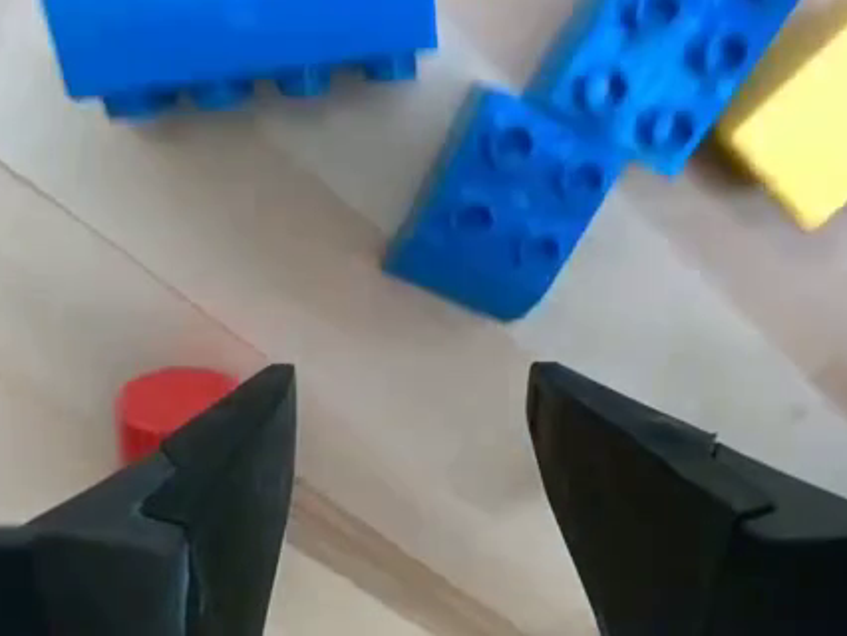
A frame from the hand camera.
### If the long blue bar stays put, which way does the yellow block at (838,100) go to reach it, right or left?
Left

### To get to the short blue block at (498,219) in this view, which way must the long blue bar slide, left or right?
Right

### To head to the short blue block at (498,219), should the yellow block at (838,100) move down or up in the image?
Down

